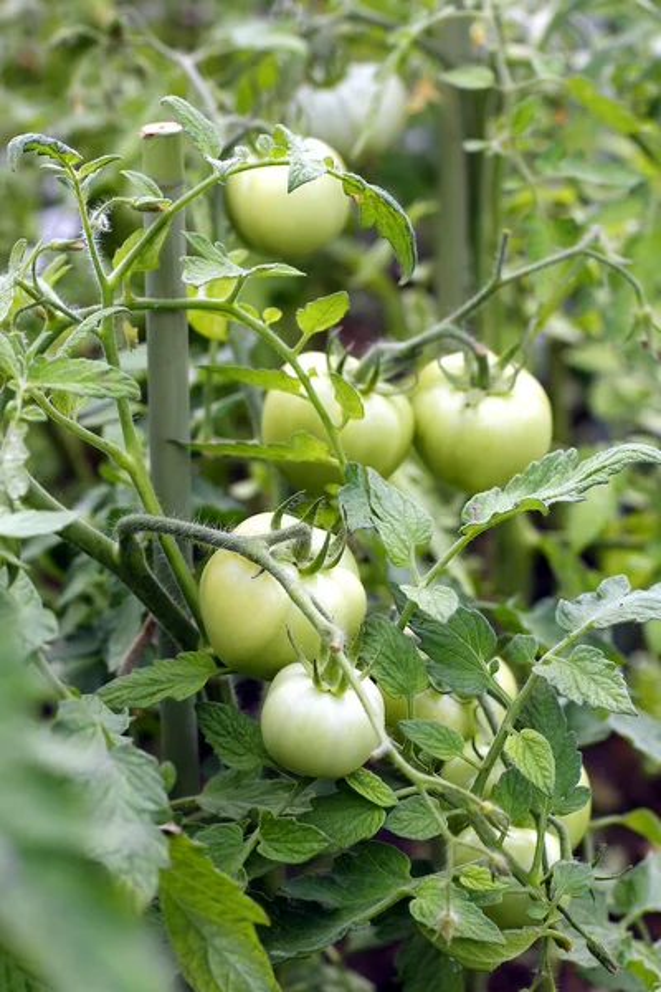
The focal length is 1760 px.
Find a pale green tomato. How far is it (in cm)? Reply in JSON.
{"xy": [268, 609], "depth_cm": 71.3}
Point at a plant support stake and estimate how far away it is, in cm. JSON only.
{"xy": [171, 415], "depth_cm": 81.1}
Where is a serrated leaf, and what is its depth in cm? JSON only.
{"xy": [270, 452], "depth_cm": 78.4}
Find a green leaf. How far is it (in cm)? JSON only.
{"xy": [119, 794], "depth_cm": 59.6}
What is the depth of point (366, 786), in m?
0.695
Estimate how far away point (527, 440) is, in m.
0.843
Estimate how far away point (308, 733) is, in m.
0.682
